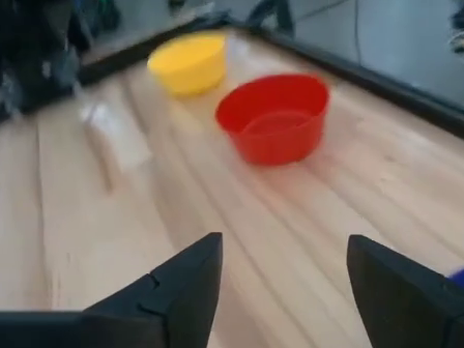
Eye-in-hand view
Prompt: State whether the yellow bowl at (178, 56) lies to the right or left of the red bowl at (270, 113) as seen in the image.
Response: Left

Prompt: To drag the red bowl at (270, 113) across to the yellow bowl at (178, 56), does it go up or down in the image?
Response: Up

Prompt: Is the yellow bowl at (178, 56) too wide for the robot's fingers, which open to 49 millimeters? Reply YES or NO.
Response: YES

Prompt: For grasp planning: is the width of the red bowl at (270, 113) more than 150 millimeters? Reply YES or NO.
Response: NO

